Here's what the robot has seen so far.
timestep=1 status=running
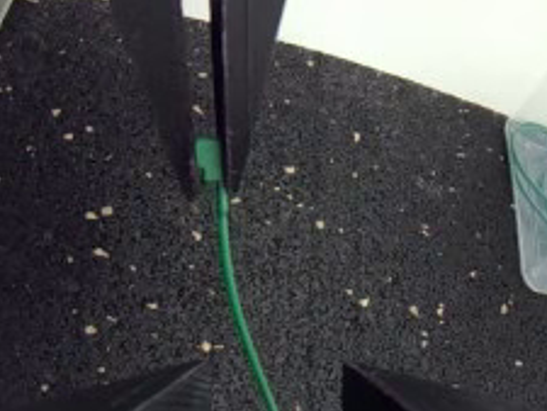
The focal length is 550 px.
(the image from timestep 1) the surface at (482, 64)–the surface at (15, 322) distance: 40 centimetres
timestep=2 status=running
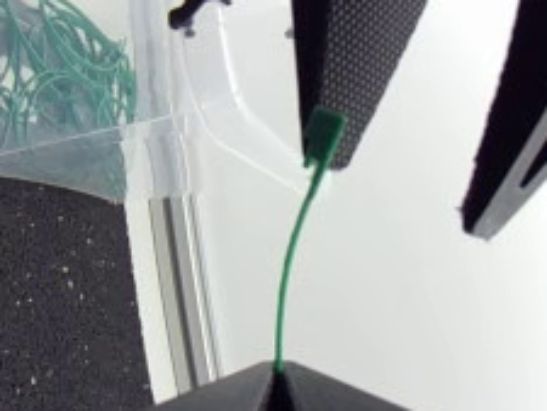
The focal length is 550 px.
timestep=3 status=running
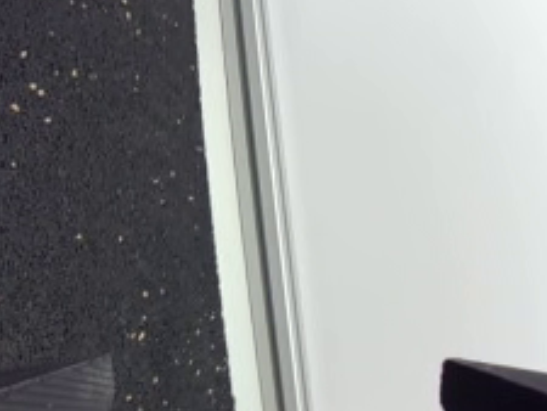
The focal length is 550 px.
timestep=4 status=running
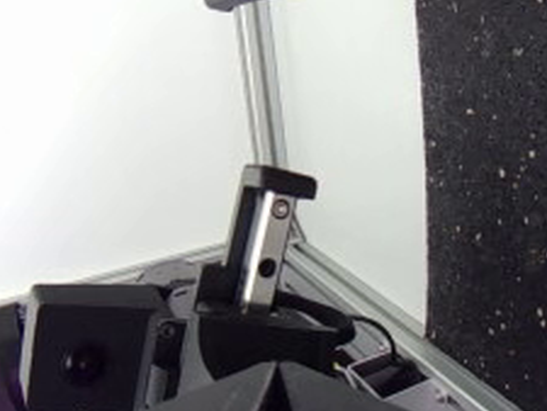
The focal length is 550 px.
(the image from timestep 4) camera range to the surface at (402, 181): 53 centimetres
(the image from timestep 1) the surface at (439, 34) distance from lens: 43 centimetres
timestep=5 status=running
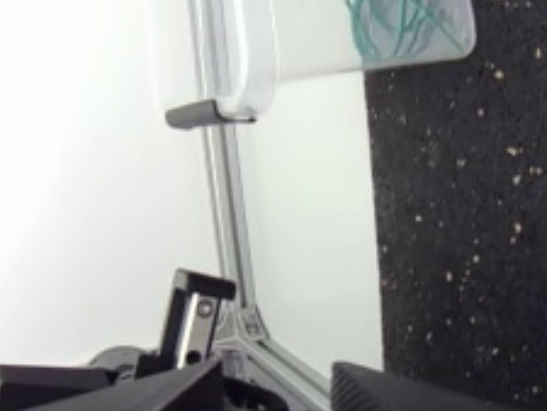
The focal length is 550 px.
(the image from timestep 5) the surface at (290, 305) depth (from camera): 72 centimetres
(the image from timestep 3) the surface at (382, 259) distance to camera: 53 centimetres
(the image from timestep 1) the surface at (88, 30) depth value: 32 centimetres
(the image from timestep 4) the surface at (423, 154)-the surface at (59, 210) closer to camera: The surface at (423, 154)
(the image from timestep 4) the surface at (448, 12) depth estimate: 39 centimetres
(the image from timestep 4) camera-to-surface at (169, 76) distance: 75 centimetres
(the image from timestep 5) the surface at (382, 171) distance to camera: 47 centimetres
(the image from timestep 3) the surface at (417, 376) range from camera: 52 centimetres
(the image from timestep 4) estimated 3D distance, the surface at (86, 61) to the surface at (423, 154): 47 centimetres
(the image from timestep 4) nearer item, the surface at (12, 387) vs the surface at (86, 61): The surface at (12, 387)
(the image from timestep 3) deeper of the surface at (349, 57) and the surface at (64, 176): The surface at (349, 57)
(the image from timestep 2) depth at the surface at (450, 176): 54 centimetres
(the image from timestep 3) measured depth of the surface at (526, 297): 48 centimetres
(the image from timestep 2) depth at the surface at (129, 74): 21 centimetres
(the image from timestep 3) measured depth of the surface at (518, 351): 48 centimetres
